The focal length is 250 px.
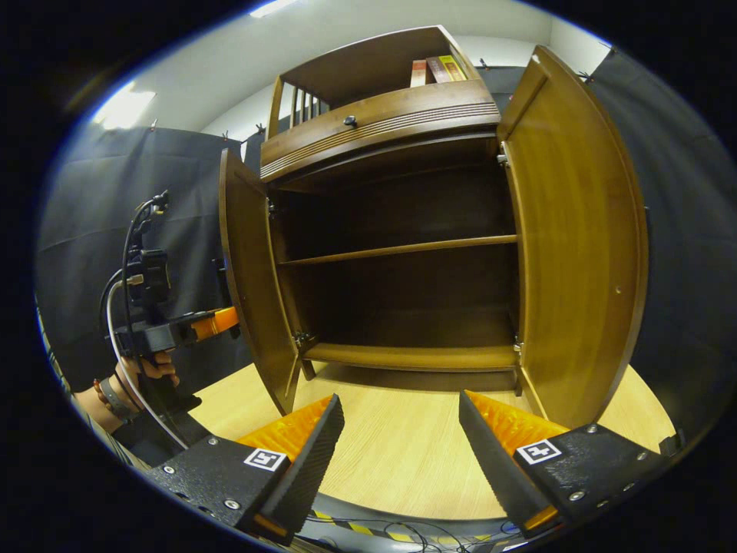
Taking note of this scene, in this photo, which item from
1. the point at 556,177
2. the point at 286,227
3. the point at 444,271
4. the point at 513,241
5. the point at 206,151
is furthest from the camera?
the point at 206,151

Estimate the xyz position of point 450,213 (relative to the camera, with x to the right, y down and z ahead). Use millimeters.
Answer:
(266, -239, 754)

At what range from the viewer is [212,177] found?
3.628 feet

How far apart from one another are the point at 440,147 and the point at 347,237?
1.843ft

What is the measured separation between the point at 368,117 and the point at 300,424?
0.583m

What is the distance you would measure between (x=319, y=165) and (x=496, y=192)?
1.781 feet

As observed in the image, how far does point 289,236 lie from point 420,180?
480mm

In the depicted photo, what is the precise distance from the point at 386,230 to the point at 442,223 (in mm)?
201

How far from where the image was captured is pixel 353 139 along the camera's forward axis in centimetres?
45.2

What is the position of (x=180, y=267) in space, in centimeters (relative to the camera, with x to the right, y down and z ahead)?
(-95.3, -5.8, 96.3)

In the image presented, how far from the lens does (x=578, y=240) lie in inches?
6.31

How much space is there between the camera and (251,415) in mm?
504

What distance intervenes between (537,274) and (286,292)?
0.585m

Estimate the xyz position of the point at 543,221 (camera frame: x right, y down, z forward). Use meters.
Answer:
(0.213, -0.079, 0.238)

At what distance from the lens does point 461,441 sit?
0.333 meters

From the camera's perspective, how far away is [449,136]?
0.381 metres

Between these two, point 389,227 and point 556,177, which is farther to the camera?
point 389,227

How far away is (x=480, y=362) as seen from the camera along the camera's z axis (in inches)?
17.60

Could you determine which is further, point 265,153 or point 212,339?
point 212,339

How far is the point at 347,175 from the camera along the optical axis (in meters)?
0.623

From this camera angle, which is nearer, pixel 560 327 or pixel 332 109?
pixel 560 327

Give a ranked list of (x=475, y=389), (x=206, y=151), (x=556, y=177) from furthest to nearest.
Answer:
(x=206, y=151) > (x=475, y=389) > (x=556, y=177)

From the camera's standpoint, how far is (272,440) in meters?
0.086
